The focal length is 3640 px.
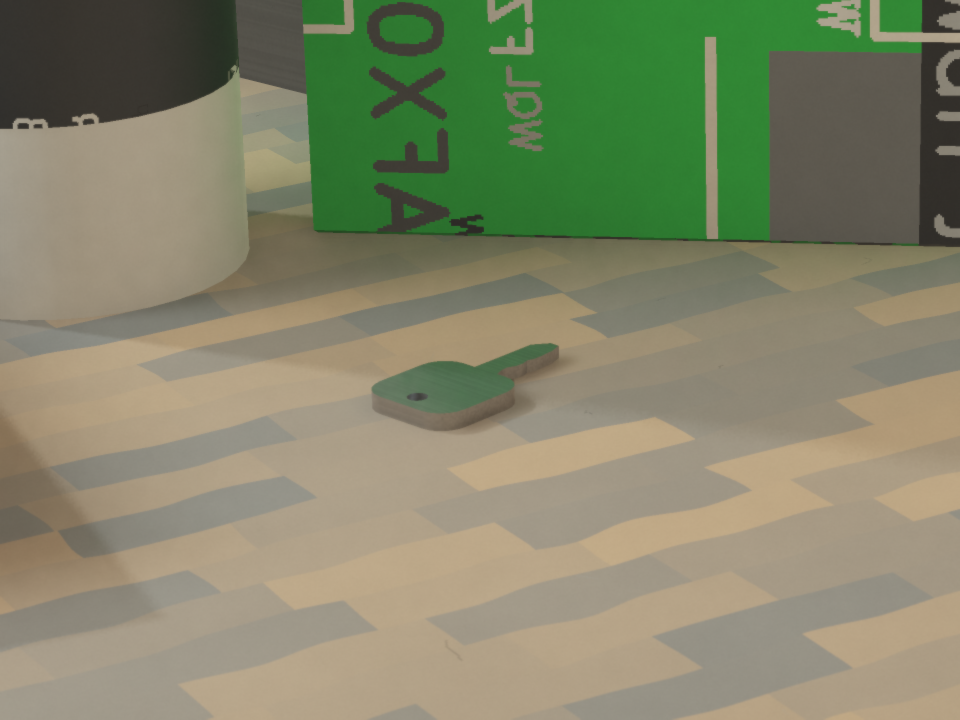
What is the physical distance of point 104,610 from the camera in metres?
0.60

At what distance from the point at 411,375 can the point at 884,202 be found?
0.399ft

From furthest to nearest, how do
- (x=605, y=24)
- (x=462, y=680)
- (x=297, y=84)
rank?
(x=297, y=84) → (x=605, y=24) → (x=462, y=680)

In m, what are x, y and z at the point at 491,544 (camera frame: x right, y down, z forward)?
(0.002, 0.031, 0.618)

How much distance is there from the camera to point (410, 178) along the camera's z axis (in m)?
0.76

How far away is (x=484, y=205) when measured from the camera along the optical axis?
763mm

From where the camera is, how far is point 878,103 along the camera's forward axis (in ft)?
2.43

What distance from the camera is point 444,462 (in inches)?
25.67

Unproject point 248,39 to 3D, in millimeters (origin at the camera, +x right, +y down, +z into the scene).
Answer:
(-56, -77, 875)

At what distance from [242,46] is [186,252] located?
0.500 ft

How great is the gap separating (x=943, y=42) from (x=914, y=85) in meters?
0.01

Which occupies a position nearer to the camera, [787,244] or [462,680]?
[462,680]

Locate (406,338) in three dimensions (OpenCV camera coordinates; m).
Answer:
(-0.014, -0.004, 0.711)

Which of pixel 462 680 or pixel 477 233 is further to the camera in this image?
pixel 477 233

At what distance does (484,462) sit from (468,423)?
0.02 metres

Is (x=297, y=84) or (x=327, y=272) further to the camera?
(x=297, y=84)

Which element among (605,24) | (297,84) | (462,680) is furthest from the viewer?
(297,84)

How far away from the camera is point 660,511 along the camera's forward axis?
2.062 ft

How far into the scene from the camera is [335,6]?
2.468 feet

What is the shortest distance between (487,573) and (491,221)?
0.17m

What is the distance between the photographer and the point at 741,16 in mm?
739

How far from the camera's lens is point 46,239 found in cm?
72.1

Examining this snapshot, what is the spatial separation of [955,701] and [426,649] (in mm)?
85
